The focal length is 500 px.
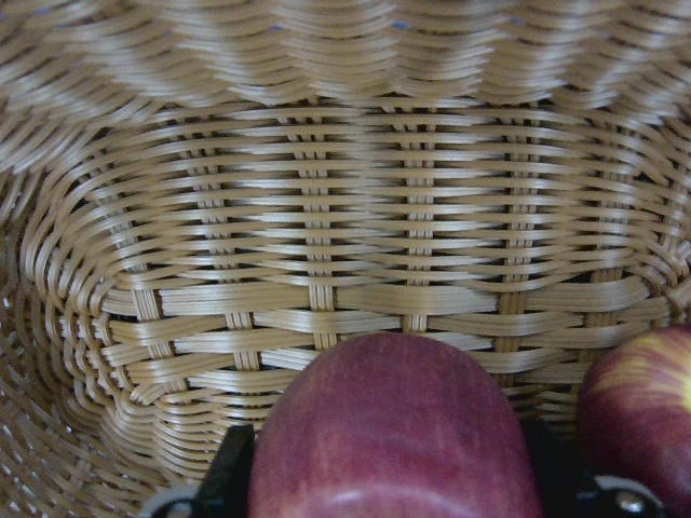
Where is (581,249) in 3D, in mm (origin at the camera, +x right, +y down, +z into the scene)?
(81, -3, 174)

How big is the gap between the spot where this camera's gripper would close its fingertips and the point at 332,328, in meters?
0.043

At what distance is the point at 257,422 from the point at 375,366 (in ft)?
0.282

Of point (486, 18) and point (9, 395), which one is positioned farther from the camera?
point (9, 395)

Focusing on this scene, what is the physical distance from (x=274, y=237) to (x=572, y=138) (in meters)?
0.103

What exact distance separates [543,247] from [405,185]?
52 mm

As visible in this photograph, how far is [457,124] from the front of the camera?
0.526 feet

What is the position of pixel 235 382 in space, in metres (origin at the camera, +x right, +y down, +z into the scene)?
(-0.042, 0.046, 0.189)

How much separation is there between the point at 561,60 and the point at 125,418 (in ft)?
0.637

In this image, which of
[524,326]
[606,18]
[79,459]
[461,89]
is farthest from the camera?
[79,459]

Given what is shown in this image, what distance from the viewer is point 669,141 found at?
16.4cm

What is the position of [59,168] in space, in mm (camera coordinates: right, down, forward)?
(-94, -29, 163)

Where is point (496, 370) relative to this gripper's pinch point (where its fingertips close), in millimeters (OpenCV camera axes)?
(44, -16, 27)

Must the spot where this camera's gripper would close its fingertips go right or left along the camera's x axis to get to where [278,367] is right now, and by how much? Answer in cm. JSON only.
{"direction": "left", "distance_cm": 3.8}

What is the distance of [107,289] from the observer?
17.9 cm

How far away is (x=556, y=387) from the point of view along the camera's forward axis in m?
0.194

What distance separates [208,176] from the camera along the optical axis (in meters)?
0.163

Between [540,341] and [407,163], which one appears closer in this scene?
[407,163]

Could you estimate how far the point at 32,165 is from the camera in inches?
6.21

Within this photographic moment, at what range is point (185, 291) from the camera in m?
0.178

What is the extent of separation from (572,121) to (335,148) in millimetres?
76

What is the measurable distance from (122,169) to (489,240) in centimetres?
12.4

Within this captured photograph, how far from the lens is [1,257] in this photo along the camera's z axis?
17.4cm

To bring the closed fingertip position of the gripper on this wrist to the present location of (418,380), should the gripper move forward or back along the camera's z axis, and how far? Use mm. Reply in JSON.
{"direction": "back", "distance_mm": 33}

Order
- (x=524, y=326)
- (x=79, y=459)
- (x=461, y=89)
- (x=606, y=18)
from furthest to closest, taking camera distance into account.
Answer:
(x=79, y=459) > (x=524, y=326) > (x=461, y=89) > (x=606, y=18)

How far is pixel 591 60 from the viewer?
138mm

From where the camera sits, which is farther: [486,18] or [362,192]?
[362,192]
